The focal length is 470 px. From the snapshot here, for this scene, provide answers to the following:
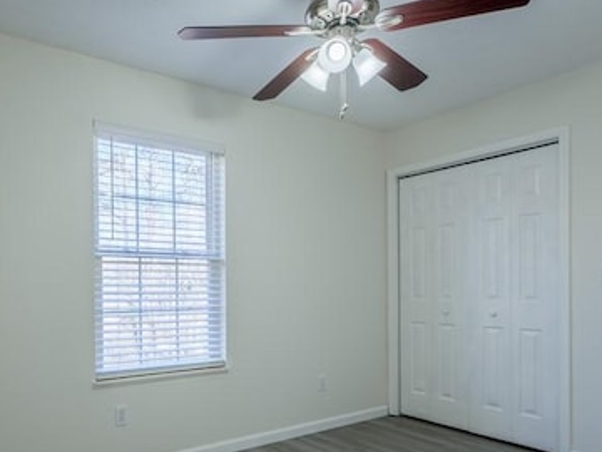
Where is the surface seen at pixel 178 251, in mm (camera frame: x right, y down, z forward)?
(-832, 178, 3045)

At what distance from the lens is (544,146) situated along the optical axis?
3.71 m

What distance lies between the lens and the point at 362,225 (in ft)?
14.1

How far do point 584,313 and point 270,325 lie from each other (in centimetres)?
205

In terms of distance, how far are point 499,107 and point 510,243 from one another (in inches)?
39.3

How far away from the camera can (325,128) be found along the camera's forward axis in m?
4.13

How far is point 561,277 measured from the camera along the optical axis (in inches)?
136

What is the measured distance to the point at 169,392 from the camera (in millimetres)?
2862

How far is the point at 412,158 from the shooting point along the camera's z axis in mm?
4410

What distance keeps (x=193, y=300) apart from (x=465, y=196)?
234 cm

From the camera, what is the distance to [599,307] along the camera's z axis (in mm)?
3274

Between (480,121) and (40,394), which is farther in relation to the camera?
(480,121)

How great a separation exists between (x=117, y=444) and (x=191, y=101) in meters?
2.30

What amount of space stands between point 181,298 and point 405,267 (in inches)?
86.1

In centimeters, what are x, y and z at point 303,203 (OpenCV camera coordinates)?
(-1, -16, 385)

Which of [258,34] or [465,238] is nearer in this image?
[258,34]

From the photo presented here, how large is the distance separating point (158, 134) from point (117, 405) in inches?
68.7

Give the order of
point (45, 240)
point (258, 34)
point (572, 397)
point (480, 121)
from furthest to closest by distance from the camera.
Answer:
point (480, 121), point (572, 397), point (45, 240), point (258, 34)

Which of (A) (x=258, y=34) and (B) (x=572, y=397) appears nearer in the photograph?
(A) (x=258, y=34)

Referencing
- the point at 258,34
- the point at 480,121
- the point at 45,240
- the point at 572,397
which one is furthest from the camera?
the point at 480,121

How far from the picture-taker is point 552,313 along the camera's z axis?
3.50m

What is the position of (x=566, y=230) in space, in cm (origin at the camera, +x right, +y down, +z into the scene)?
(171, 7, 348)

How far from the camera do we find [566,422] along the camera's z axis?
328 centimetres
